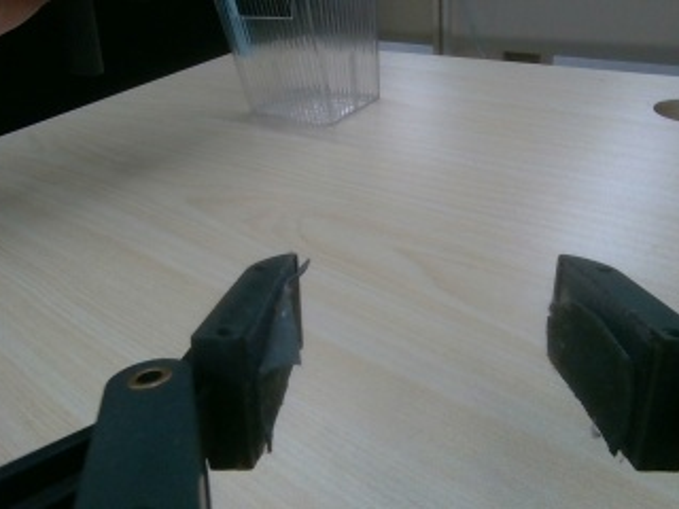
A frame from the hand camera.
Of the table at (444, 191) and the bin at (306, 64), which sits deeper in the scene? the bin
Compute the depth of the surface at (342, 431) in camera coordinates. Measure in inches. around 6.7 inches
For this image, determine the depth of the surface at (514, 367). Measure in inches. around 7.0 inches
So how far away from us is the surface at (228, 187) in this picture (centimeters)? around 33.0 centimeters
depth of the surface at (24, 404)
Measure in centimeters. around 20.3 centimeters
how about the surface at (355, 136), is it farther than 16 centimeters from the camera yes
